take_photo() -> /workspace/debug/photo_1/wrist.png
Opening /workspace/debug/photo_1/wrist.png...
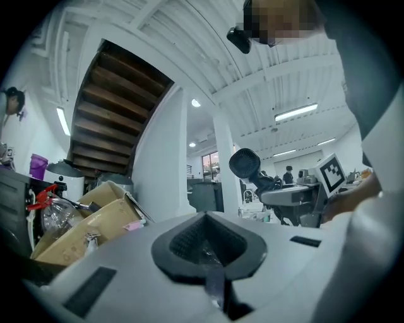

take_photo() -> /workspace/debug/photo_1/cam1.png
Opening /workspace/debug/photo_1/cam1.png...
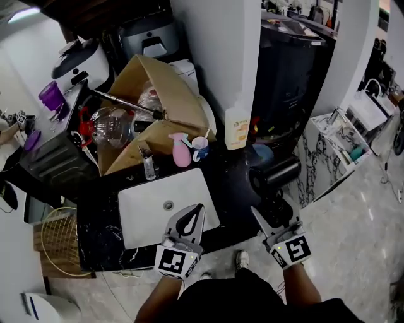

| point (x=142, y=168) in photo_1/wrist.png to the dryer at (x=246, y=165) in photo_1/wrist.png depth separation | 4.2ft |
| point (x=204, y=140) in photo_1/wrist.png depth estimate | 19.1ft |
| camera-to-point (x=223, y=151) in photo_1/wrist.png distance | 5.2ft |
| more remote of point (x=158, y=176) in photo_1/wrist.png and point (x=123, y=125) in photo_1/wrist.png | Point (x=123, y=125) in photo_1/wrist.png |
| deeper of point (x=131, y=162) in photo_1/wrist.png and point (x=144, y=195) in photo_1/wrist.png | Point (x=131, y=162) in photo_1/wrist.png |
